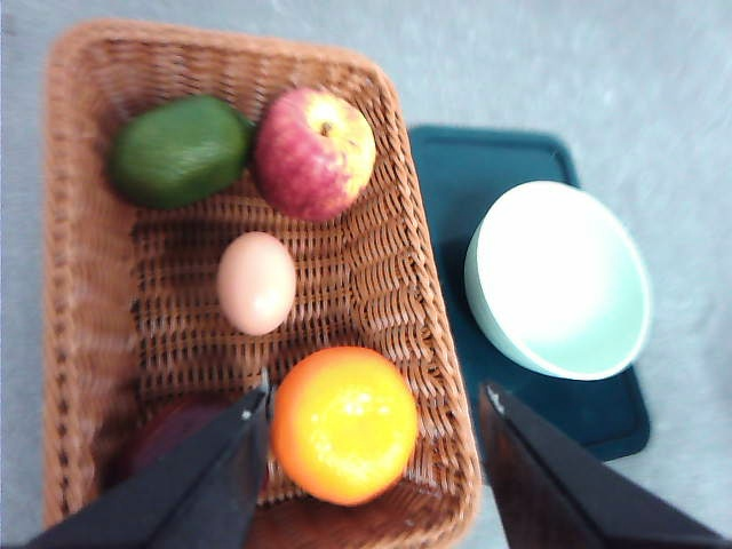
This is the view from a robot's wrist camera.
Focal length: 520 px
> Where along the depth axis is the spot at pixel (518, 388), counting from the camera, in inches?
About 15.0in
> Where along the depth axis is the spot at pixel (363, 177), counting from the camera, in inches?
About 12.1in
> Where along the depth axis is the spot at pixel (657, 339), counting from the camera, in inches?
About 17.6in
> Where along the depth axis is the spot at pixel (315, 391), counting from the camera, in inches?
About 10.2in
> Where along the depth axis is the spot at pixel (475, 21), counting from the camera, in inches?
About 19.3in
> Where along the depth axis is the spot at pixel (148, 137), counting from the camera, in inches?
About 10.6in
